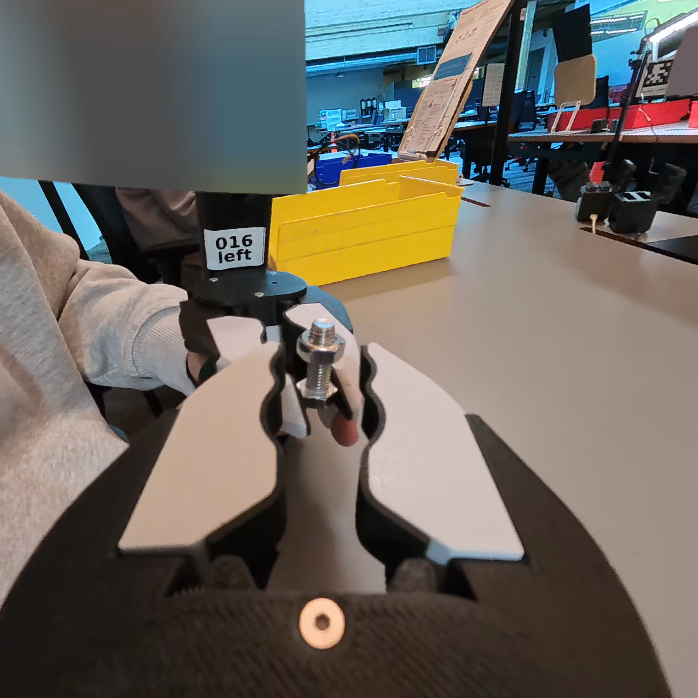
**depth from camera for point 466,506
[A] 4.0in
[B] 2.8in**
[B]

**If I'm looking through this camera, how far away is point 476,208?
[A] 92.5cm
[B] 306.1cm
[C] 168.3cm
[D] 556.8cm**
[A]

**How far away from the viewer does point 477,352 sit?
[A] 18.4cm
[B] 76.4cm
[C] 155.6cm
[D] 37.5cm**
[D]

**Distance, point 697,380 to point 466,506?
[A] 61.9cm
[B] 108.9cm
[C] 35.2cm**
[C]

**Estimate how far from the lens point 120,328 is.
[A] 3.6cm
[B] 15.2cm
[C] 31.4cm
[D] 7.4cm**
[C]

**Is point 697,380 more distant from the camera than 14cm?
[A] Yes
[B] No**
[A]

